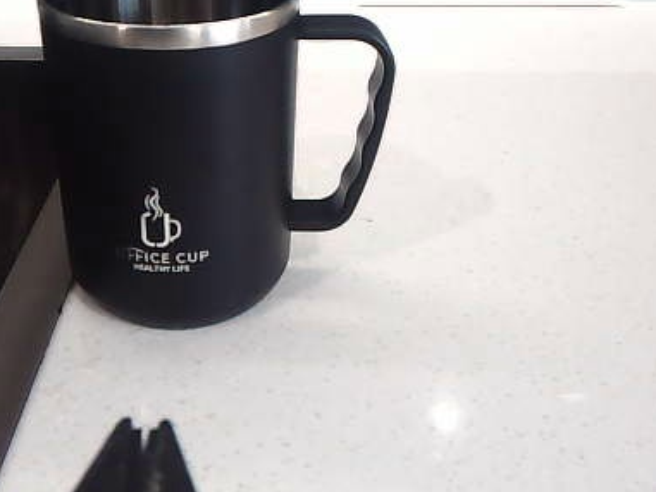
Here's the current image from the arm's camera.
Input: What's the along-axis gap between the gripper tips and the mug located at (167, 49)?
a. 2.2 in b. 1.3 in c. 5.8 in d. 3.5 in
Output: c
